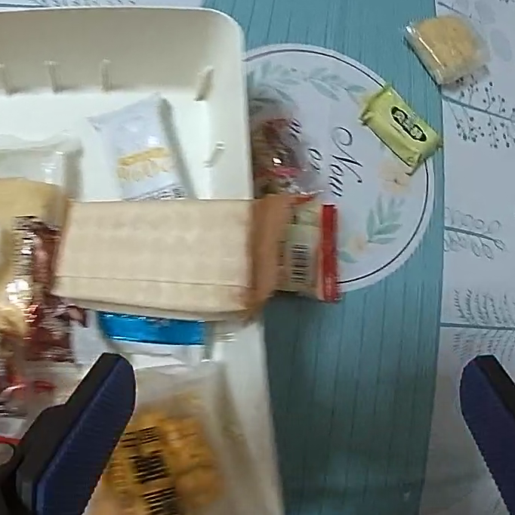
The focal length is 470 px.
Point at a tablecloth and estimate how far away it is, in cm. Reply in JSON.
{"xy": [356, 368], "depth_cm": 32.3}
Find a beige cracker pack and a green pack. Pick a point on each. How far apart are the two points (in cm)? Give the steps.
Beige cracker pack: at (155, 251), depth: about 22.4 cm
Green pack: at (398, 122), depth: about 36.1 cm
Gap across the image: about 18.3 cm
Depth gap = 36.1 - 22.4 = 13.7 cm
Distance = sqrt(gap across the image^2 + depth gap^2) = sqrt(18.3^2 + 13.7^2) = 22.9 cm
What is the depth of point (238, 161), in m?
0.25
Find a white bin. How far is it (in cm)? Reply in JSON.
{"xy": [46, 41], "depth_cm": 24.5}
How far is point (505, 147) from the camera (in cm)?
42.1
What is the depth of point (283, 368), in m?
0.31
